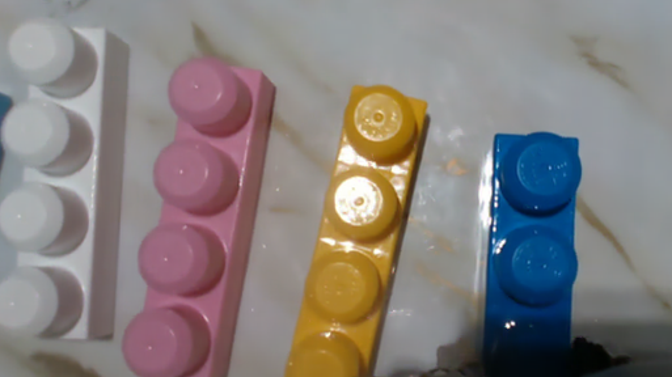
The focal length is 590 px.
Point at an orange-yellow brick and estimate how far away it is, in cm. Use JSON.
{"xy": [383, 134], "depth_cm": 22.0}
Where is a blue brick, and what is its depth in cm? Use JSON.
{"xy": [537, 170], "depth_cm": 19.9}
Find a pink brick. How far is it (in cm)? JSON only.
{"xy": [208, 165], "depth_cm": 21.9}
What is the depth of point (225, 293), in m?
0.24
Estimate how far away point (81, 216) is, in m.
0.23
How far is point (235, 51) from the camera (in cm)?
26.1
